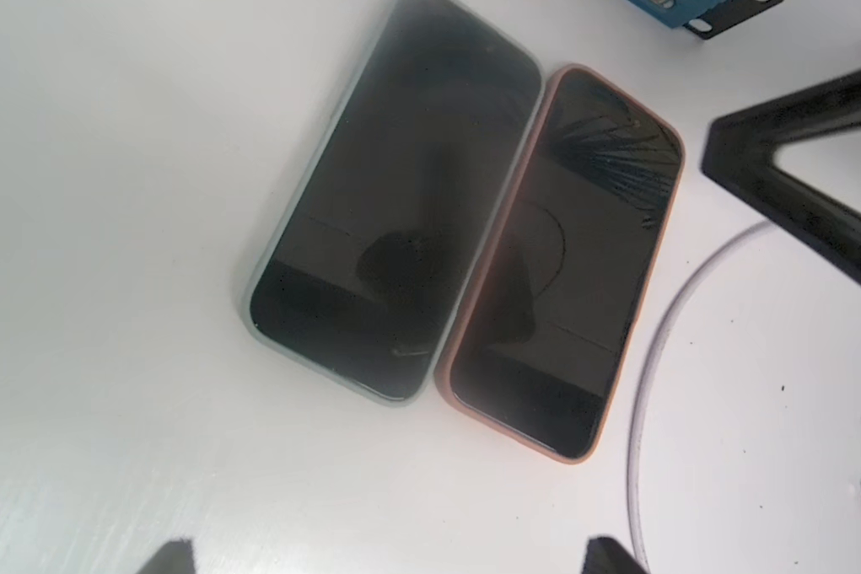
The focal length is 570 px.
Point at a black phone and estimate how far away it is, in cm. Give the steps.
Position in the image: (357, 290)
Edge pixels: (321, 368), (487, 25)
Span in pixels = √((487 - 321)² + (368 - 25)²) = 381 px
Actual span ≈ 14.7 cm
Depth = focal length · actual span / span in pixels = 570 · 14.7 / 381 = 22.0 cm
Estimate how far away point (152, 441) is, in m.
0.19
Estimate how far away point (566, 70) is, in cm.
24.7
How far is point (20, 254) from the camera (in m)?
0.18
